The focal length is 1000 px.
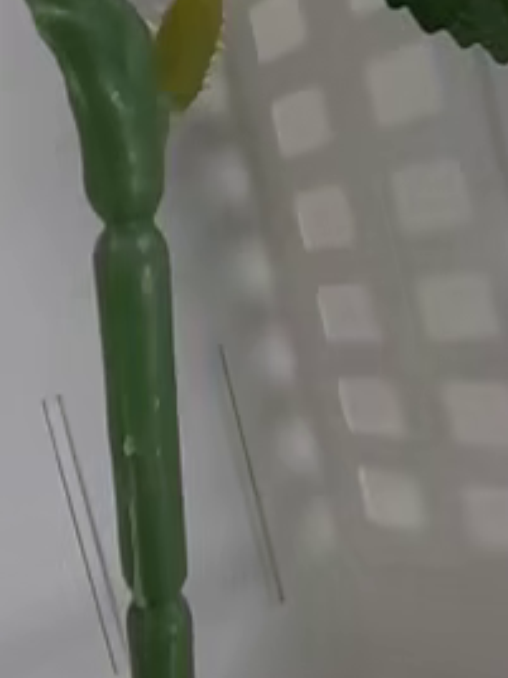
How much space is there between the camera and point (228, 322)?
0.879 feet

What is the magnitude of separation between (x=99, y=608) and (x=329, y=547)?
6.7 cm

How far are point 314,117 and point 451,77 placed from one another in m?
0.05

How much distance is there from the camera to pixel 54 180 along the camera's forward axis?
24.6cm

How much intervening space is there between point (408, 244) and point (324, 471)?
7.4 cm

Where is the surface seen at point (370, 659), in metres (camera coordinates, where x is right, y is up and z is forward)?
(0.031, -0.087, 0.272)

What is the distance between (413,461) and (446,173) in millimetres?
74

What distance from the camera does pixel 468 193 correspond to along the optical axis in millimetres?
215

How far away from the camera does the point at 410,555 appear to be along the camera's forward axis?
26.1 centimetres

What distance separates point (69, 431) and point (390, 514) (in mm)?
86

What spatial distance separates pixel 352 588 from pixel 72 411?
3.66 inches

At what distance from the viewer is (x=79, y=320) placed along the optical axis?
249 mm

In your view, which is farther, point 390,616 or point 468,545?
point 390,616

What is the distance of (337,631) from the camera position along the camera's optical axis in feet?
0.91

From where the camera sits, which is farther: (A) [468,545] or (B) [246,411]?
(B) [246,411]

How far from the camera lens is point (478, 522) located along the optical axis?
23.8cm

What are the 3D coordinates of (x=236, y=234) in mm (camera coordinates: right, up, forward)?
(-5, 28, 269)

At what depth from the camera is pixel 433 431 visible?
24.3 centimetres

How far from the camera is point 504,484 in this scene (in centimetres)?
22.9

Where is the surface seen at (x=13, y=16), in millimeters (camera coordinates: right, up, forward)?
(-60, 80, 242)
